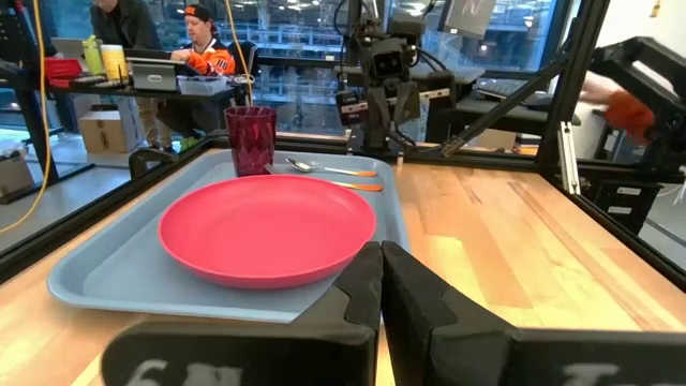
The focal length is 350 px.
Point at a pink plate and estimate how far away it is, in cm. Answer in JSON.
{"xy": [263, 231], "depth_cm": 46.3}
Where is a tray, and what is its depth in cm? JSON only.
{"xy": [118, 273], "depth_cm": 36.5}
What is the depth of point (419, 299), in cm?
6.8
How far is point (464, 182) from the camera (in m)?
0.686
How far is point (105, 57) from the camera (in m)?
1.998
